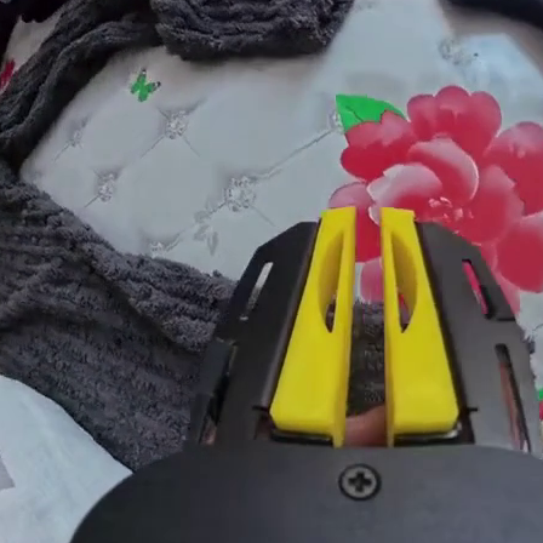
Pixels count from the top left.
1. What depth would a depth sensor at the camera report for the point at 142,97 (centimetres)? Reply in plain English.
The photo places the point at 142,97 at a depth of 39.7 cm.
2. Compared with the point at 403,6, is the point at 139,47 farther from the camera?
yes
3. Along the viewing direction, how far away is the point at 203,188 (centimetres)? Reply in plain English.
The point at 203,188 sits 35.2 cm from the camera.
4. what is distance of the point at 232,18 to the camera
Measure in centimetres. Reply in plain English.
The z-distance from the camera to the point at 232,18 is 32.2 cm.
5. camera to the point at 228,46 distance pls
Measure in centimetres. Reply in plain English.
From the viewpoint of this photo, the point at 228,46 is 32.0 cm away.
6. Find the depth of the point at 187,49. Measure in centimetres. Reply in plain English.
The point at 187,49 is at a depth of 34.5 cm.
